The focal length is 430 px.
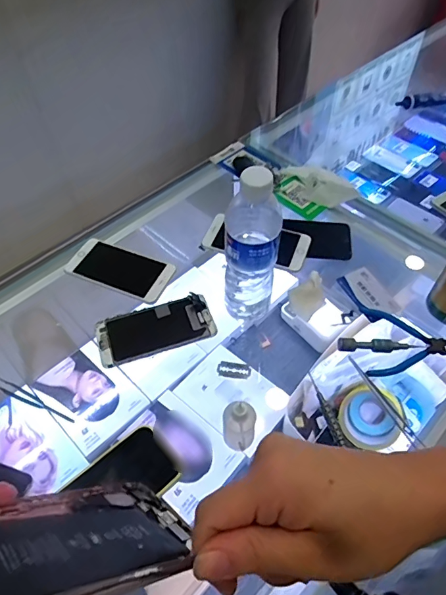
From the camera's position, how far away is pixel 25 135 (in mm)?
1512

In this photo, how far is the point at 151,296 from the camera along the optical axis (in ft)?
1.96

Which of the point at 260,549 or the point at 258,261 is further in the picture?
the point at 258,261

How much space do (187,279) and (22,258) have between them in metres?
1.01

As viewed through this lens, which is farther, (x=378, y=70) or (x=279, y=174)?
(x=378, y=70)

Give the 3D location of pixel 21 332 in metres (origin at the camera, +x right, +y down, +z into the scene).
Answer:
(-0.391, 0.068, 0.835)

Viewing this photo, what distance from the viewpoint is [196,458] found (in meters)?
0.68

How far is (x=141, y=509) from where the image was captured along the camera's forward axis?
27.0 cm

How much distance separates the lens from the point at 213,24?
5.458 feet

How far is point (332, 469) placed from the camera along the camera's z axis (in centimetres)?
19.5

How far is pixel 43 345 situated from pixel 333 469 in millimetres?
740

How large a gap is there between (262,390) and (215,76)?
4.983 ft

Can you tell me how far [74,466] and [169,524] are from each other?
484 mm

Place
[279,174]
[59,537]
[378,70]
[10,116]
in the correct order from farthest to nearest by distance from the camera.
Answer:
[378,70] > [10,116] > [279,174] > [59,537]

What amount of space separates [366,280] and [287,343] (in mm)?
275

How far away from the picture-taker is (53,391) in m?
0.76

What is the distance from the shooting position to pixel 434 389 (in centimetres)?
71.5

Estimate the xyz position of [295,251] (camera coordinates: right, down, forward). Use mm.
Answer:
(107, -69, 640)

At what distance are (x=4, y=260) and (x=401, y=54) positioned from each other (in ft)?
7.75

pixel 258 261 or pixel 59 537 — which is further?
pixel 258 261

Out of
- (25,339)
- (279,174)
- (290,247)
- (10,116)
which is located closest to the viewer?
(290,247)

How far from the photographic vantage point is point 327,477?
0.623ft

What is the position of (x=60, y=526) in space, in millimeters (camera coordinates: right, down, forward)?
(-81, 114, 214)
